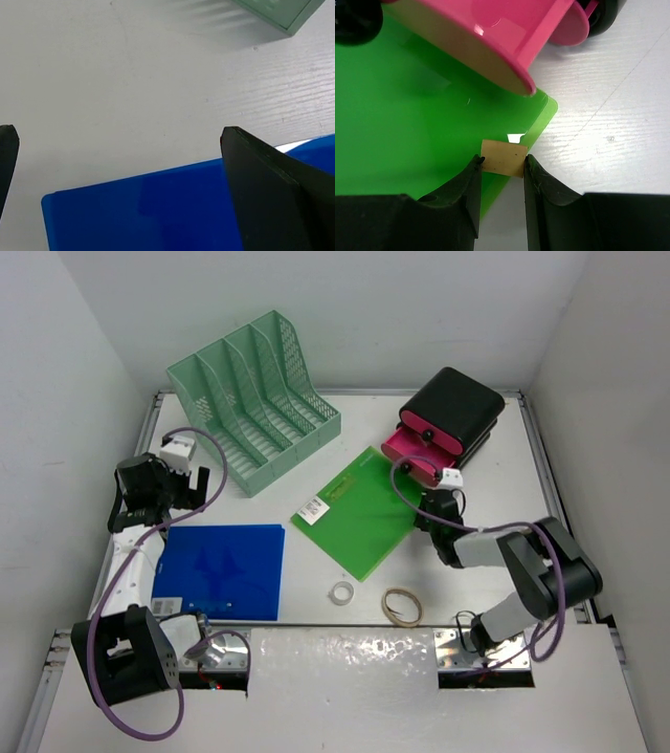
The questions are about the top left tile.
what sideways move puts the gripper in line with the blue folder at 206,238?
Right 6.1 cm.
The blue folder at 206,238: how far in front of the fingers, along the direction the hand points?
0.6 cm.
